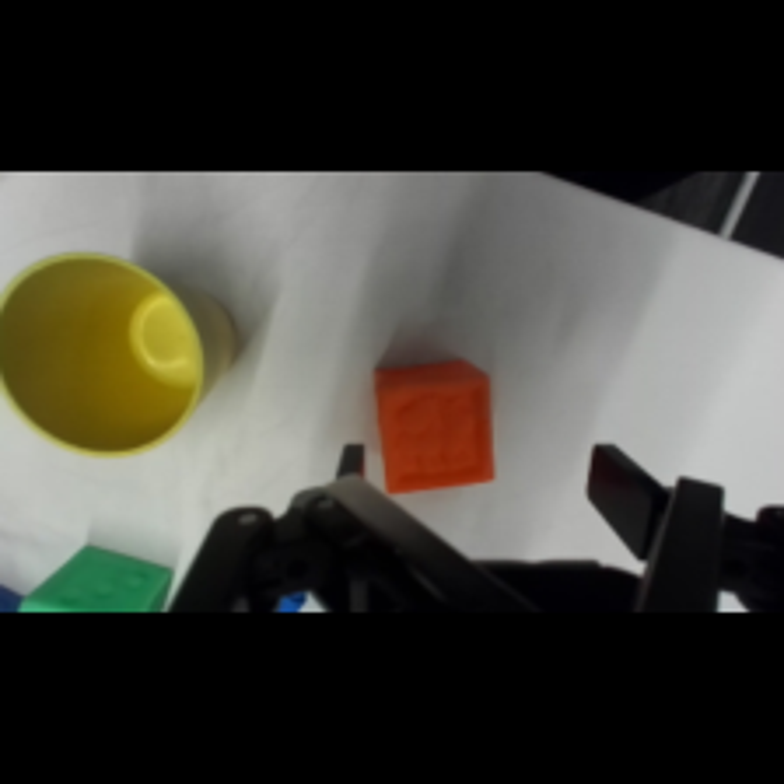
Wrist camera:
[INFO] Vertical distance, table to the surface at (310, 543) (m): 0.15
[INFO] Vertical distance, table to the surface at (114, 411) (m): 0.04
